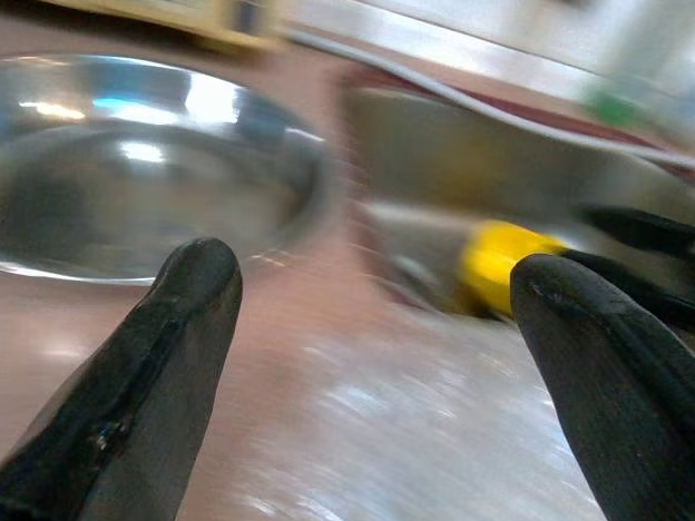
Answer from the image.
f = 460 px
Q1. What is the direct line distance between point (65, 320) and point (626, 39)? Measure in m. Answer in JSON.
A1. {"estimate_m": 0.614}

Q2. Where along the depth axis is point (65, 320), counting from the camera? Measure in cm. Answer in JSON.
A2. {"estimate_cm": 14.6}

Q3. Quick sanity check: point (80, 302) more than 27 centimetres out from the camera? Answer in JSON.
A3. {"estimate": false}

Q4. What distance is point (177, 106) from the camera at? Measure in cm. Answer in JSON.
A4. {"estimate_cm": 23.1}

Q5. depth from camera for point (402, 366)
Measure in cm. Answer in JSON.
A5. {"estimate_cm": 17.2}

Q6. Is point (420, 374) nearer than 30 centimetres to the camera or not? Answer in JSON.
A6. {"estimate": true}

